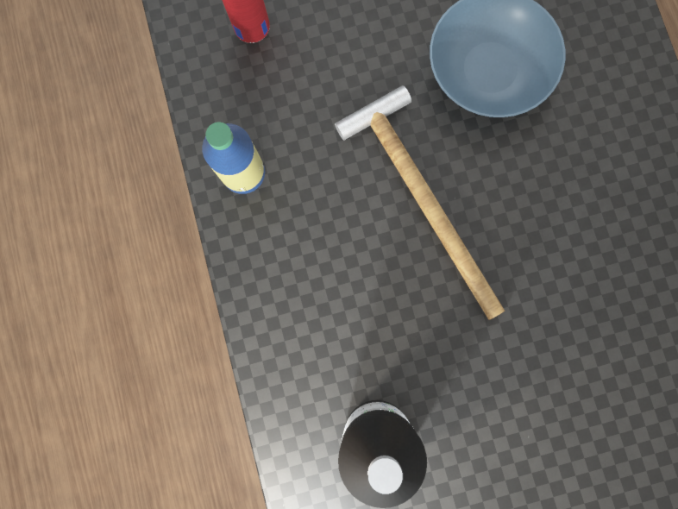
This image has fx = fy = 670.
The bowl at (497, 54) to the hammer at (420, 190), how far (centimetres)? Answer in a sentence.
That's roughly 23.5 centimeters.
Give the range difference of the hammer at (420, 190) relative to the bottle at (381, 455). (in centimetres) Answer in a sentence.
It's 31.1 centimeters farther away.
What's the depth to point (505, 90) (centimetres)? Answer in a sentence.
The depth is 94.8 centimeters.
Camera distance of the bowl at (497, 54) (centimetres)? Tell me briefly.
Looks like 95.6 centimeters.
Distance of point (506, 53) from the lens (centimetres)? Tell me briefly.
Approximately 95.6 centimeters.
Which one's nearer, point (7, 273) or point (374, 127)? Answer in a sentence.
Pretty sure it's point (374, 127).
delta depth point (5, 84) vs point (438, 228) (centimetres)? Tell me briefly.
Looks like 94.3 centimeters.
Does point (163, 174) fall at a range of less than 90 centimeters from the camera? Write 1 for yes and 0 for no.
0
